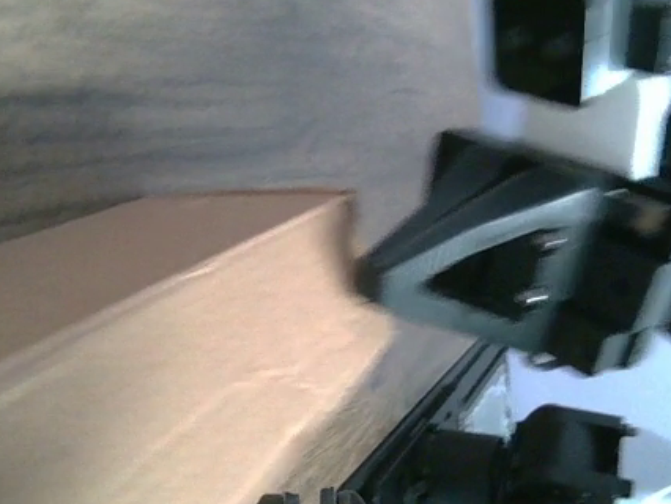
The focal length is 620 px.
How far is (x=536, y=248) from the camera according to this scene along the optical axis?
211 mm

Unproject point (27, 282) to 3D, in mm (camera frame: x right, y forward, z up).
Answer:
(-74, 145, -7)

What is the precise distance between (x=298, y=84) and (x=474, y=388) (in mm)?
405

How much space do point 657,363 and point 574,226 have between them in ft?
1.950

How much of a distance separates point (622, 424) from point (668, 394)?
1.099 ft

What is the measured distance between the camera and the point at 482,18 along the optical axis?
70.7 centimetres

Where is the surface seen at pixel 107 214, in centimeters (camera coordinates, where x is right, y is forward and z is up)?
(-8.2, 22.1, 1.3)

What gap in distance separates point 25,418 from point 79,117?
15.5cm

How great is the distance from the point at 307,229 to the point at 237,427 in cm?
6.5

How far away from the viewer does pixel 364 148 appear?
1.426 ft

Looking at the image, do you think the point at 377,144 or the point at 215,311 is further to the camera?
the point at 377,144

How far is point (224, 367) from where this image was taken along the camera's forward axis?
0.140m

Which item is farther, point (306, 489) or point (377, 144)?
point (377, 144)

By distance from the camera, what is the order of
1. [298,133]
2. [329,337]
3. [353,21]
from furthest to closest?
1. [353,21]
2. [298,133]
3. [329,337]

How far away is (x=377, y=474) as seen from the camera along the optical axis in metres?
0.424

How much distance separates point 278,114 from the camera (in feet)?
1.116

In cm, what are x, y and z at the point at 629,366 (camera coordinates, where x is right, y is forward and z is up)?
(10.6, 22.4, -4.1)

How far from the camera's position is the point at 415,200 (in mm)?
516

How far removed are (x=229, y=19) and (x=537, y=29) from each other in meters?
0.157

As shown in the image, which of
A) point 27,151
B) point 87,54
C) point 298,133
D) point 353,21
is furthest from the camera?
point 353,21

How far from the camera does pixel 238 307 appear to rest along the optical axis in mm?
148

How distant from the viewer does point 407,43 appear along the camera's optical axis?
0.508 metres

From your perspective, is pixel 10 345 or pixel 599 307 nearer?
pixel 10 345
